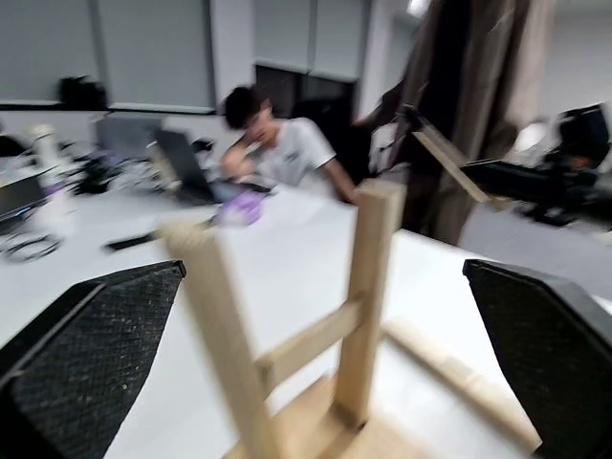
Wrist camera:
How far does the spot at pixel 495,303 lie from the point of view of this shot? Reply in plain English.

Estimated at 80 millimetres.

How far does the spot at pixel 41,248 lie from the point of view of this shot? Reply in plain English.

Estimated at 599 millimetres.

How far does the spot at pixel 59,343 lie from the point of view of this shot? Reply in plain English.

Estimated at 52 millimetres.

How far does the spot at pixel 47,314 lie from the point of view of this shot? Reply in plain English.

Estimated at 57 millimetres.

How far does the spot at pixel 514,361 lie from the point of view of this shot? Reply in plain English.

Estimated at 72 millimetres.

How far does the spot at pixel 492,194 lie from the point of view of this shot? Reply in plain English.

Estimated at 286 millimetres.

